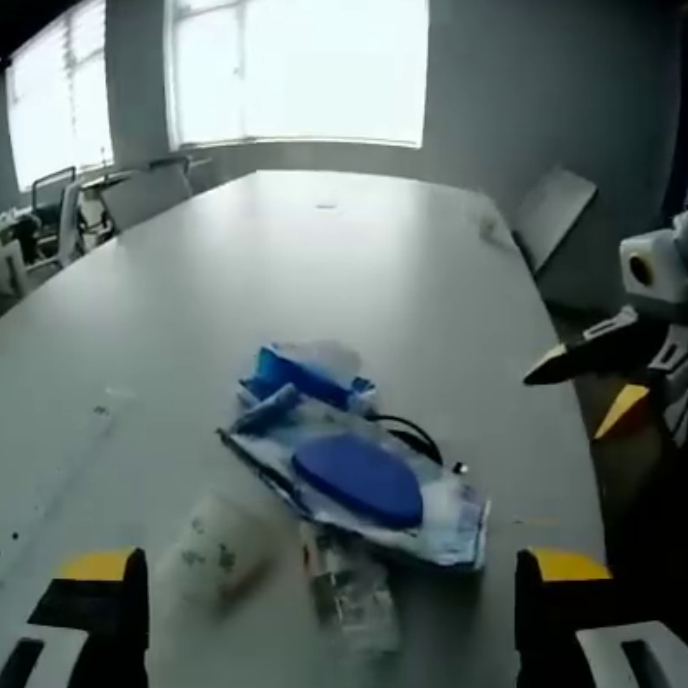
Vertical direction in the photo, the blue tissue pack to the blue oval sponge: down.
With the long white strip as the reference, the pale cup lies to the right in the picture.
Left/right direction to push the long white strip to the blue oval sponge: right.
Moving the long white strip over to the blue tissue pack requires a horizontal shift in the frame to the right.
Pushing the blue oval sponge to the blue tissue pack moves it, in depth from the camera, farther
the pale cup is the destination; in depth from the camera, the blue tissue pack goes closer
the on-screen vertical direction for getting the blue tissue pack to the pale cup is down
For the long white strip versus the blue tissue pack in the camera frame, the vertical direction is down.
